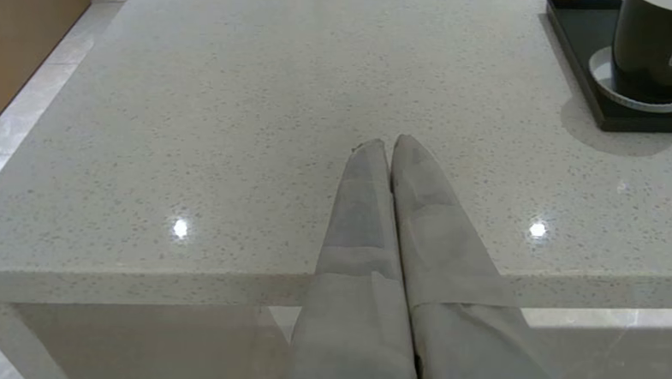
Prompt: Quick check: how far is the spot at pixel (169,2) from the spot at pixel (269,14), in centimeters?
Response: 13.4 cm

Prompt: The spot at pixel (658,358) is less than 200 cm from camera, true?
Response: yes

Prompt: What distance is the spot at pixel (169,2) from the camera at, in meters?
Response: 0.697 m

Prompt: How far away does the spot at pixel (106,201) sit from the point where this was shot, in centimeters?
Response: 42.1 cm

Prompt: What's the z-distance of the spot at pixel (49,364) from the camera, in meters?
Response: 0.459 m

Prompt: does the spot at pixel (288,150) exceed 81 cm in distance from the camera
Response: no

